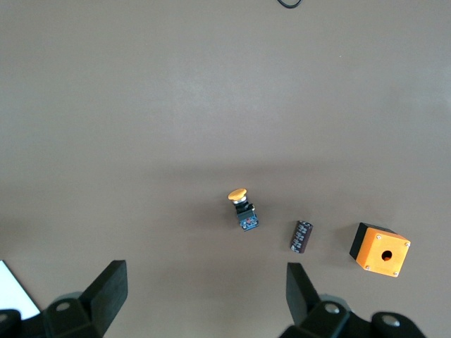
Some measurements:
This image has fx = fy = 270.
Locate the orange-capped button with one point. Not visible? Then just say absent. Answer: (243, 210)
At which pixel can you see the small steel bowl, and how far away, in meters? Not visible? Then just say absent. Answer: absent
